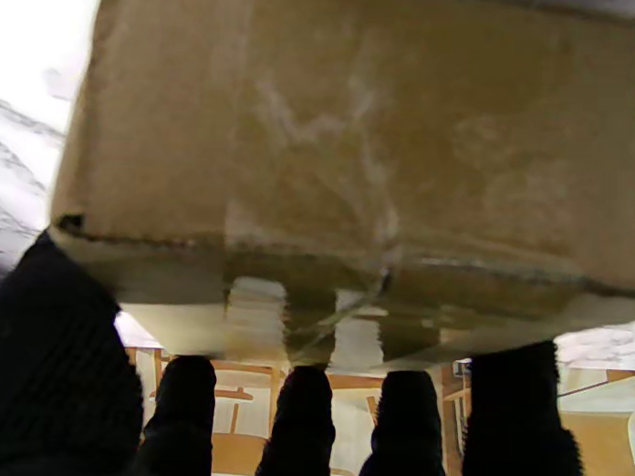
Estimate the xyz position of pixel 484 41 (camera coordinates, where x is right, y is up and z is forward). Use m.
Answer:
(0.022, 0.026, 0.069)

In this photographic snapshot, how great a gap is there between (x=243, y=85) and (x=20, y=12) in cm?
5.2

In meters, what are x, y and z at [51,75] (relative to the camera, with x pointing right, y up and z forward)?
(-0.055, 0.033, 0.098)

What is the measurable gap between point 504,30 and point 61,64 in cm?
8.0

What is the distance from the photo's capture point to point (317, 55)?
6.4 cm

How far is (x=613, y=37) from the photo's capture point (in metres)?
0.074

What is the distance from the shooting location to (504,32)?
70 millimetres

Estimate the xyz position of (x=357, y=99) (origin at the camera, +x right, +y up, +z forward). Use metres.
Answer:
(0.005, 0.017, 0.063)

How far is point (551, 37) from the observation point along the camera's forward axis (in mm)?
72

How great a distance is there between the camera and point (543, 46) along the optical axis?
0.233ft

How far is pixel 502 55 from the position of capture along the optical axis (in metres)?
0.069

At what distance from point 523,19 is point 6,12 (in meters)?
0.083

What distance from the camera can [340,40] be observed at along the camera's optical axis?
0.214 ft

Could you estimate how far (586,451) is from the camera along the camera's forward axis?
28.59 inches

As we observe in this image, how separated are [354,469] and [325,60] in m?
0.728

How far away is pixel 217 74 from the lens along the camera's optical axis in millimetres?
60
